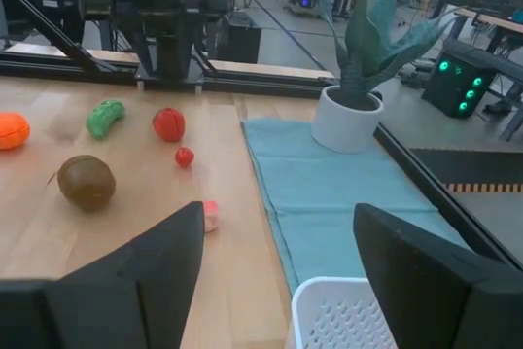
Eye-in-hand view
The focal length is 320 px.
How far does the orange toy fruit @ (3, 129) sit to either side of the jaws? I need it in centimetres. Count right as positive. -30.5
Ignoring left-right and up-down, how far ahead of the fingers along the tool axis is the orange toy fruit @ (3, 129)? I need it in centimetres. 27.3
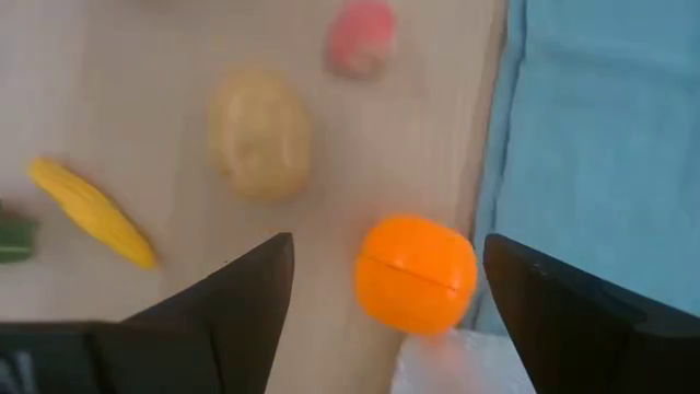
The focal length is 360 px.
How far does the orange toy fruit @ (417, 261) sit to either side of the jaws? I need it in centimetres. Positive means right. 1.7
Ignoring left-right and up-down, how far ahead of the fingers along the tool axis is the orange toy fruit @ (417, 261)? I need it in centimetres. 2.7
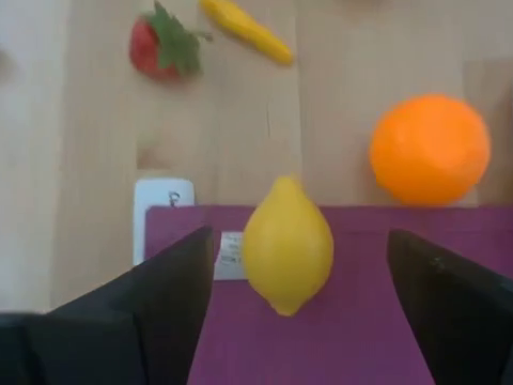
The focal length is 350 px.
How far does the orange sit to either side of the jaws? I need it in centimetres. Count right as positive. 5.7
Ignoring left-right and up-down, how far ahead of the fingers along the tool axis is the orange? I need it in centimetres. 5.0
